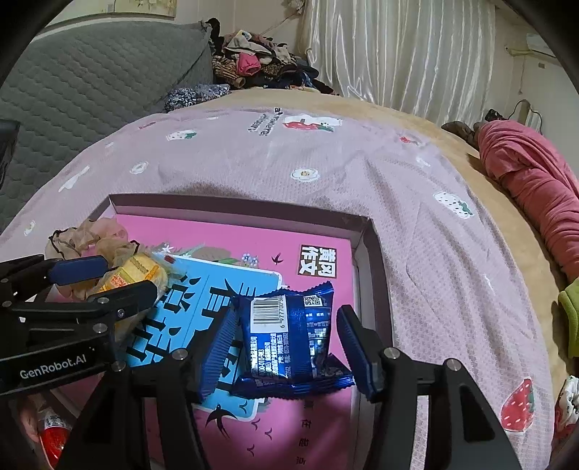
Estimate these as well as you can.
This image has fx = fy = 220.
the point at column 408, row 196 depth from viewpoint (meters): 0.261
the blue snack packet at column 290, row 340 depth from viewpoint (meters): 0.119
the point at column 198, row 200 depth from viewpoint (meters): 0.207
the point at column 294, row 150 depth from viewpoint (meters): 0.328
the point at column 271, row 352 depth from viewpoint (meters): 0.114
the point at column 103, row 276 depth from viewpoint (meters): 0.131
